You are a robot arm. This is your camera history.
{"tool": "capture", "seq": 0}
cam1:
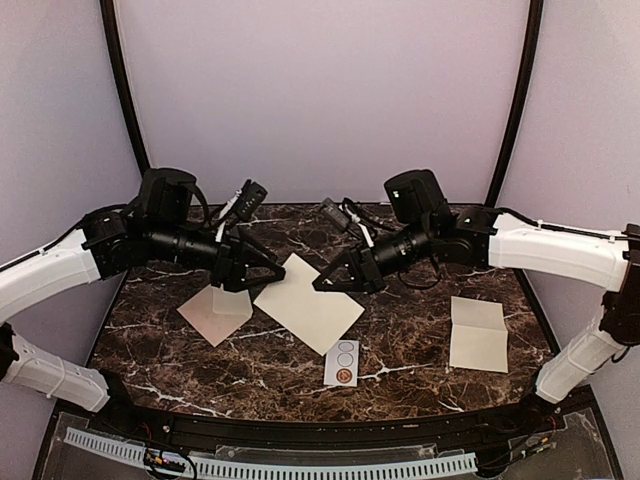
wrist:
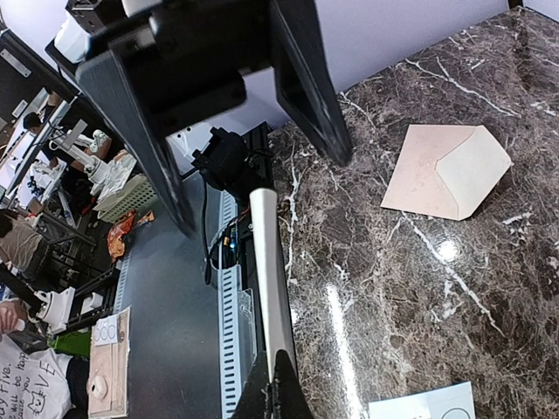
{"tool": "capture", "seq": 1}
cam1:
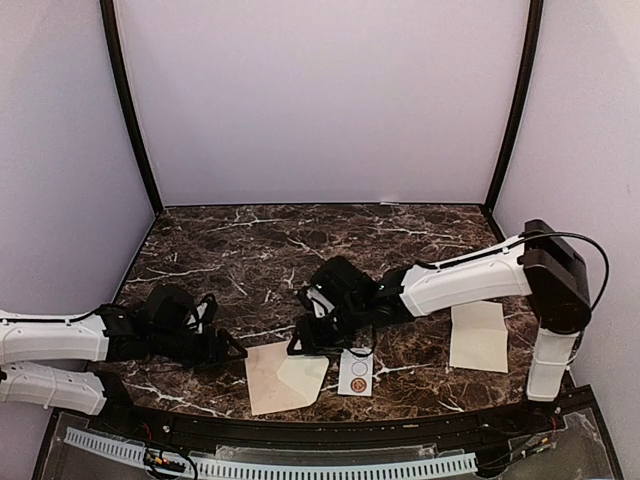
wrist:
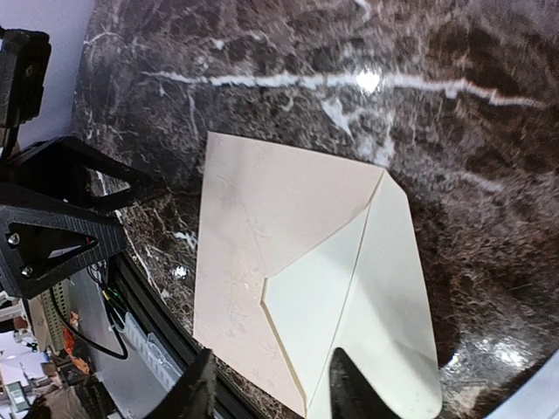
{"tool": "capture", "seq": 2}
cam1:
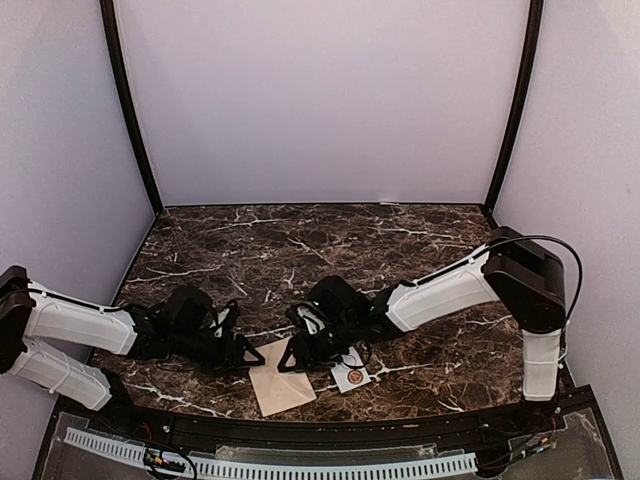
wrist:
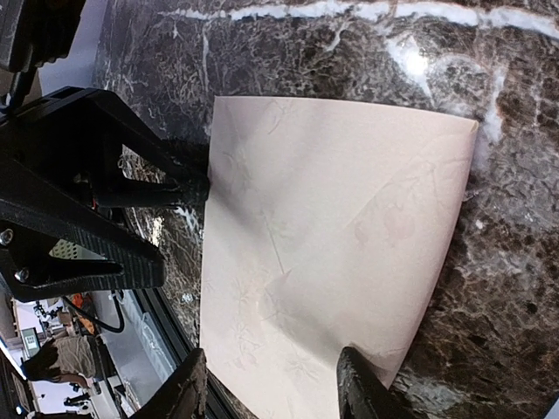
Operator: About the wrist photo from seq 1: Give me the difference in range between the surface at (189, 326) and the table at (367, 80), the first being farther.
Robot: Around 115 millimeters.
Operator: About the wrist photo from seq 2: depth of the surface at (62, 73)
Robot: Around 375 millimeters.
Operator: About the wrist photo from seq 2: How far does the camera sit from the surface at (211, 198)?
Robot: Around 141 millimeters.
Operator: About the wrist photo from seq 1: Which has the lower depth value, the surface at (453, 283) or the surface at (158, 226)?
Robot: The surface at (453, 283).
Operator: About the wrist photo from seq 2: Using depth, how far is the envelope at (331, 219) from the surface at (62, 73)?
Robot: Around 513 millimeters.
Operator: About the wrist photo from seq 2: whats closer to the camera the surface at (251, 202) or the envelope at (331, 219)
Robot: The envelope at (331, 219).
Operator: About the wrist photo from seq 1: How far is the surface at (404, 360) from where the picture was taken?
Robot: Around 117 millimeters.
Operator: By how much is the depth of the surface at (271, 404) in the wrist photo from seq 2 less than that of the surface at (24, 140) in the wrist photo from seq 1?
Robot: 261 millimeters.
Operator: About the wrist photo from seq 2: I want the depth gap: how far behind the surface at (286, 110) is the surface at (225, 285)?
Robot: Around 41 millimeters.
